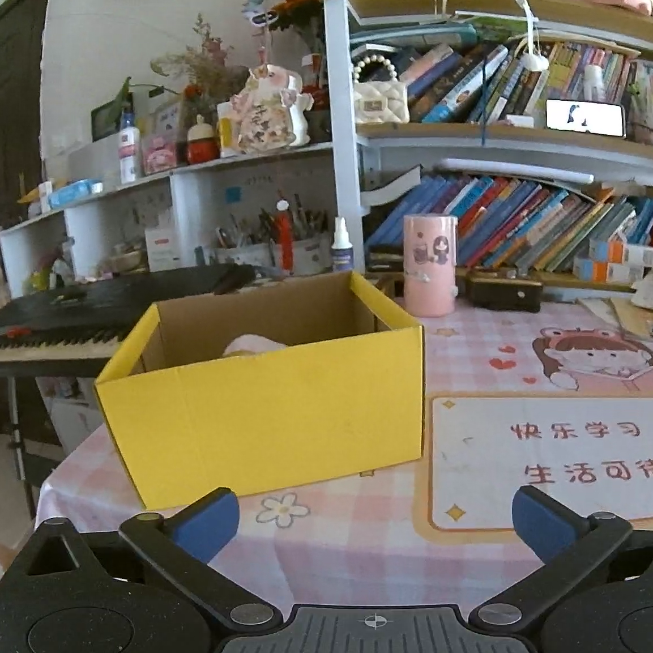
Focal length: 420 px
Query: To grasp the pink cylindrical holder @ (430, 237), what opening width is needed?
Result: 3.1 inches
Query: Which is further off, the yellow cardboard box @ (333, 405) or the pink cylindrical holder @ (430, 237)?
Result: The pink cylindrical holder
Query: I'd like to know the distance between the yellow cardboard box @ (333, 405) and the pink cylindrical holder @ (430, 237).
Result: 16.0 inches
